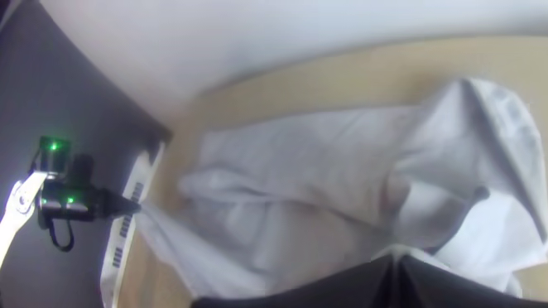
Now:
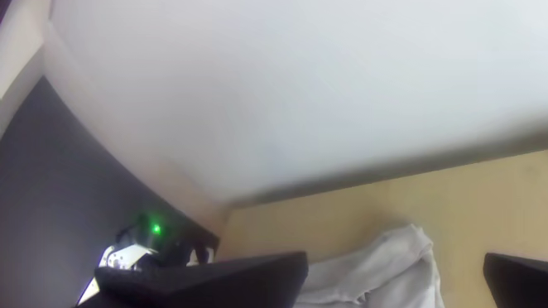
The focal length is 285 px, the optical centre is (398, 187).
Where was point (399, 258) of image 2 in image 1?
[366, 137]
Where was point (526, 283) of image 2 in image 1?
on the gripper
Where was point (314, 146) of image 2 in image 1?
[289, 18]
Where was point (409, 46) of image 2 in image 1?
out of view
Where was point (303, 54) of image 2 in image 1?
out of view
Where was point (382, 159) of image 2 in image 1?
[369, 38]
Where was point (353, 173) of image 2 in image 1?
[332, 56]
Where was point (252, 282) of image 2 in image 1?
on the gripper
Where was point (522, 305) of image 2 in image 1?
on the gripper
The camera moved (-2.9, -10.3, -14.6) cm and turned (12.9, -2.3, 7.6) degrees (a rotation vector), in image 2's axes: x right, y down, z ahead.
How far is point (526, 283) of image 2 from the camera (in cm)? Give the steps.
In image 1: it moves with the camera, so can't triangulate
Depth ≈ 7.6 cm
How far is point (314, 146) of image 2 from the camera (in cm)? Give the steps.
In image 1: (289, 18)
Lens distortion: too large to triangulate
Depth ≈ 73.1 cm
